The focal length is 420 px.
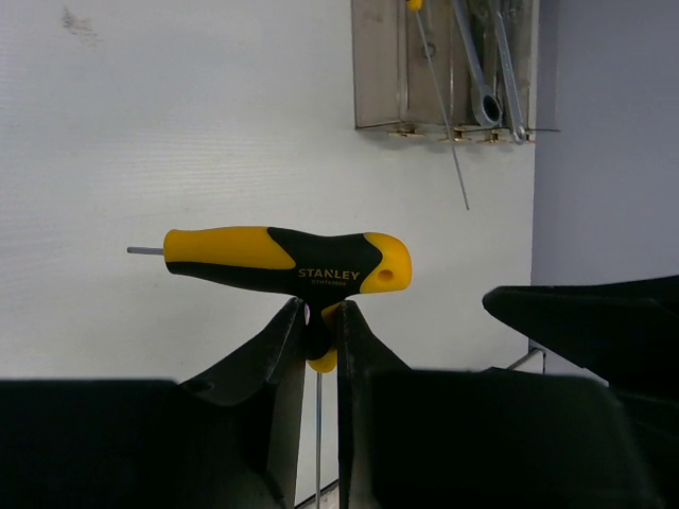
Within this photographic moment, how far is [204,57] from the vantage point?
1.019 feet

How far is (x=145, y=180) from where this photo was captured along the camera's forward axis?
29.5cm

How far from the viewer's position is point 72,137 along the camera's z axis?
26.4 centimetres

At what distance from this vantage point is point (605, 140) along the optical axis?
2.032 ft

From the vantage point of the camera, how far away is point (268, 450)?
68 millimetres

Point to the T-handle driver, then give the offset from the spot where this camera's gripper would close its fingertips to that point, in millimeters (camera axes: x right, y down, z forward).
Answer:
[286, 263], offset (-9, -16, -27)

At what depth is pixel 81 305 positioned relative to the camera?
27.8cm

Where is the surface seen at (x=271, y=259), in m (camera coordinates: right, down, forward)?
(-0.019, -0.001, 0.123)

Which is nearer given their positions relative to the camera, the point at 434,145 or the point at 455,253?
the point at 434,145

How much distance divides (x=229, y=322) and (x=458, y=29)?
387 millimetres

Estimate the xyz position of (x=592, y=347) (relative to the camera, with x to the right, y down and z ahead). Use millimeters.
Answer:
(113, 38, 181)

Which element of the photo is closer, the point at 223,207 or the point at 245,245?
the point at 245,245

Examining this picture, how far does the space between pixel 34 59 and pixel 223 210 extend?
15.0cm

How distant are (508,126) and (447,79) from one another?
0.298 ft

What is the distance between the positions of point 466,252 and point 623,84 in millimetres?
340

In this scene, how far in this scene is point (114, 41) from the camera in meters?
0.272

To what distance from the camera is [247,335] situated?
1.193 ft

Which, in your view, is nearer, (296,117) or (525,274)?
(296,117)
